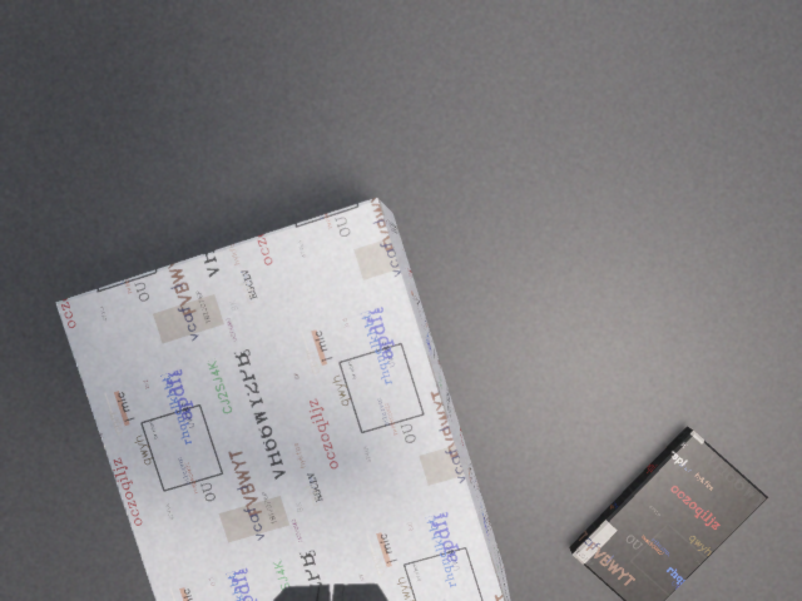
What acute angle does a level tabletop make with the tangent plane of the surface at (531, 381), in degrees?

0°

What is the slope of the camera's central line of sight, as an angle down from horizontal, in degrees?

85°

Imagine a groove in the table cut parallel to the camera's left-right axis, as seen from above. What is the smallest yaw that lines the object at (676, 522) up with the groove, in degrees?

48°

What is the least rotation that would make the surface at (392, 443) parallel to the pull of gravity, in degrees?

90°

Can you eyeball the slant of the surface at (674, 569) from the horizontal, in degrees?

0°

